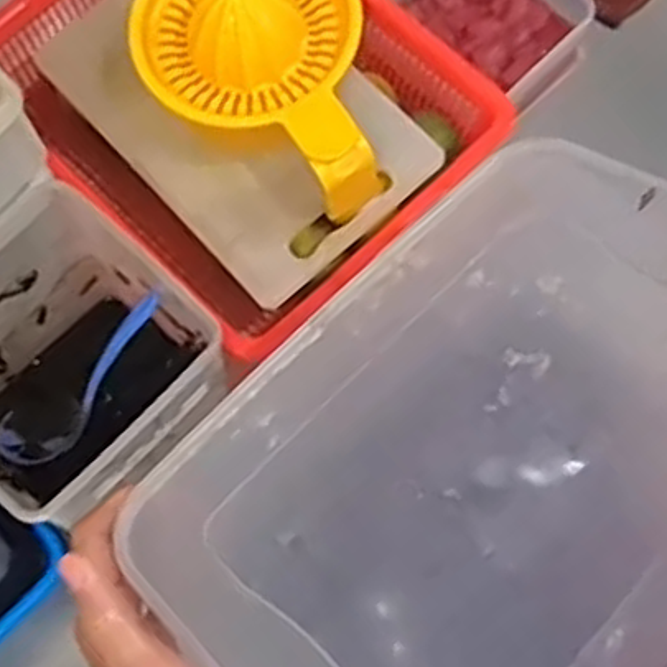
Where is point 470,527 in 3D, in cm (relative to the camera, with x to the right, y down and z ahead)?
(5.6, 8.0, 41.1)

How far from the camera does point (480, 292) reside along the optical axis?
0.46 meters

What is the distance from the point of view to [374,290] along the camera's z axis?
1.547 feet

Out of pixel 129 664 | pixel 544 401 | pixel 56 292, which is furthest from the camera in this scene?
pixel 56 292

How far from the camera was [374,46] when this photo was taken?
674 mm

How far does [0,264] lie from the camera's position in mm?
550

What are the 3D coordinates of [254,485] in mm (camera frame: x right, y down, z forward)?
(-35, 67, 439)

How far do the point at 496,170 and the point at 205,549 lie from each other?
219 mm

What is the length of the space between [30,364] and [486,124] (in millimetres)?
324

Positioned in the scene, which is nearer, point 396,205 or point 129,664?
point 129,664

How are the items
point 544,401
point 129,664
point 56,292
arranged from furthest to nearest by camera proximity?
point 56,292 → point 544,401 → point 129,664

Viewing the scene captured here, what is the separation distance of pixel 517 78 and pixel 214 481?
38.4cm

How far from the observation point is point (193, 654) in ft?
1.34

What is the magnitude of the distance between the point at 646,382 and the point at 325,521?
14.4 centimetres

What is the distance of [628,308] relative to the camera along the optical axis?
0.42m

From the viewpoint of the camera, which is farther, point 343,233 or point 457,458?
point 343,233

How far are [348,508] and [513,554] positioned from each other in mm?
72

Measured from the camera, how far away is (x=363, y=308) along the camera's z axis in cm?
46.8

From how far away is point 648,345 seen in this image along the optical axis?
41.0 centimetres

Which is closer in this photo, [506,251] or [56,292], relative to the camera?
[506,251]

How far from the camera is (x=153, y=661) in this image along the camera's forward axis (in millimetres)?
386

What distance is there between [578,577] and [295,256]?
29.6cm

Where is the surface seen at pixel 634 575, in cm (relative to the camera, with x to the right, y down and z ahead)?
(11.3, 9.1, 37.5)
